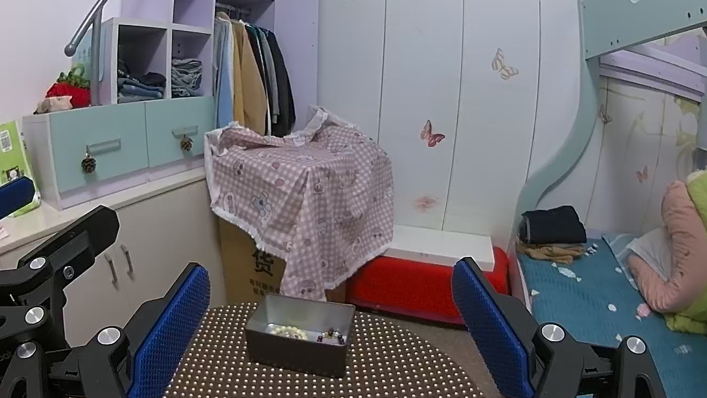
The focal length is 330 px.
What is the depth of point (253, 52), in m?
1.429
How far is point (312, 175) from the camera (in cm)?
107.3
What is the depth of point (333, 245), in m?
1.199
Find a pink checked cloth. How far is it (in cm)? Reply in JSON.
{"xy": [310, 194], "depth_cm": 106.9}
